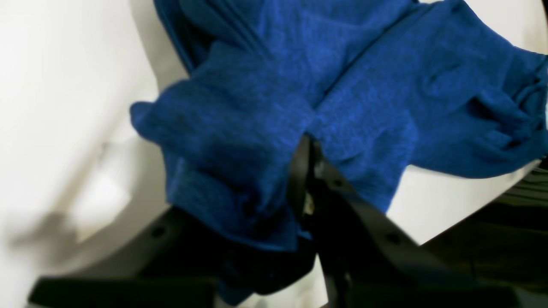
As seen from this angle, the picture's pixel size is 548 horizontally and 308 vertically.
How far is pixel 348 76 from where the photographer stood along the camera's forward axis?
14.1 centimetres

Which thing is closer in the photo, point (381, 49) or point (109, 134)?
point (109, 134)

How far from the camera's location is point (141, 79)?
0.101 metres

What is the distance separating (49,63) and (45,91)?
0.035 feet

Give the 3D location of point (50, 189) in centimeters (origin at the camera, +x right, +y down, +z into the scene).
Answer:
(-9.0, 1.3, 9.0)

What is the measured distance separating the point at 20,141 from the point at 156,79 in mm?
54

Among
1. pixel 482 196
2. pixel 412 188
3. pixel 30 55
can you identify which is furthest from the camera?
pixel 482 196

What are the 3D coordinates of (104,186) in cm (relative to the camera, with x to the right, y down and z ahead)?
(-7.4, 1.3, 9.9)

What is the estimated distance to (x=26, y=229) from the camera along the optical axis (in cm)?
8.8

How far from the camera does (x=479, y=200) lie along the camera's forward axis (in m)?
0.274

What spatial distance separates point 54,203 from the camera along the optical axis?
0.091 m

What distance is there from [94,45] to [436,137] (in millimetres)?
226

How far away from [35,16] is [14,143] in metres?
0.047

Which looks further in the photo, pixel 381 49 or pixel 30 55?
pixel 381 49

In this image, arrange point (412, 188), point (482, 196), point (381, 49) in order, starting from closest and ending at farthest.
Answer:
point (381, 49)
point (412, 188)
point (482, 196)

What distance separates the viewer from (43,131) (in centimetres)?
8.7

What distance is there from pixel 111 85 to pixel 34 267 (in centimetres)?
7.9

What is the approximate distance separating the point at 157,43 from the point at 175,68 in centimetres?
1.3

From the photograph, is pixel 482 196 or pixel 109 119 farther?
pixel 482 196

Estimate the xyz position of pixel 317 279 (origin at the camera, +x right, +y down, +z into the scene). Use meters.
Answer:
(0.027, 0.086, 0.161)

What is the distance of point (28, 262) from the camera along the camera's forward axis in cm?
8.9

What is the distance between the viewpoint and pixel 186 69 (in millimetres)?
103

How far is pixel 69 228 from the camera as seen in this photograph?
0.094 meters
